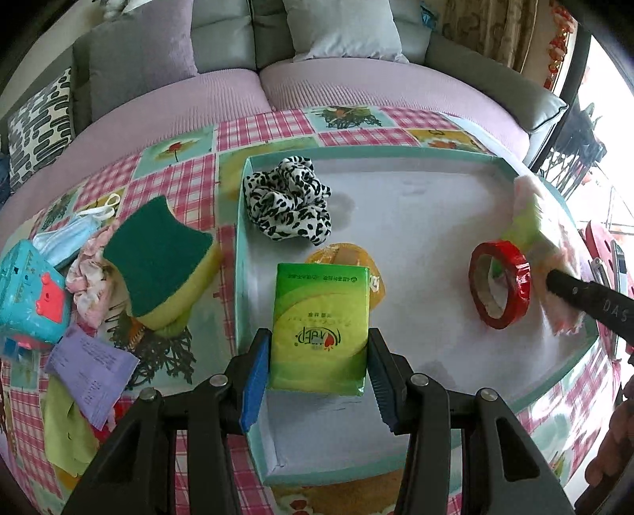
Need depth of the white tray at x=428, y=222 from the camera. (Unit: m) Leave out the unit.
0.185
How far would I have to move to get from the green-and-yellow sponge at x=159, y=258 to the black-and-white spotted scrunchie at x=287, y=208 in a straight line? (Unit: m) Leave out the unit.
0.094
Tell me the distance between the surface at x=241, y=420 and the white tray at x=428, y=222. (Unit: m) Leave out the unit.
0.190
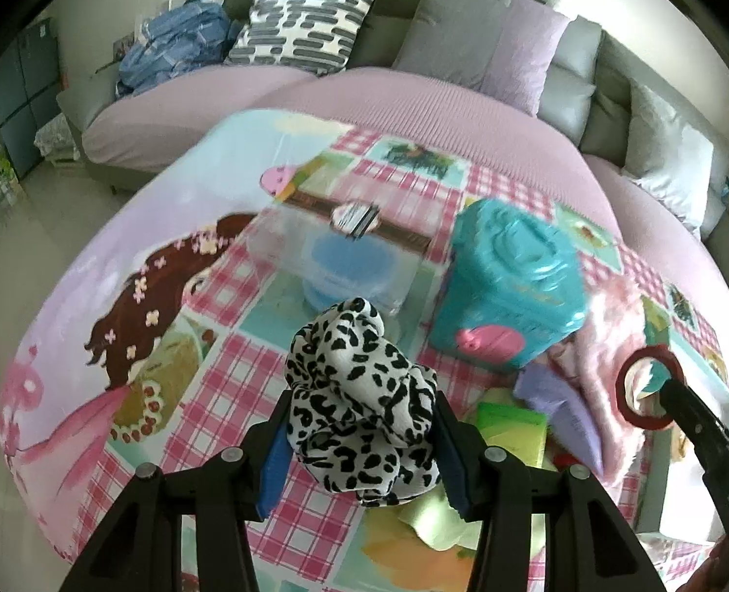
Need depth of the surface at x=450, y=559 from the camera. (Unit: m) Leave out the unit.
0.118
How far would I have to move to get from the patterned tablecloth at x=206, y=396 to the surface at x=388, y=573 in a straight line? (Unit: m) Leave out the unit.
0.155
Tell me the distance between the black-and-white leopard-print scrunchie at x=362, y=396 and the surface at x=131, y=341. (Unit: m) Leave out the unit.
0.193
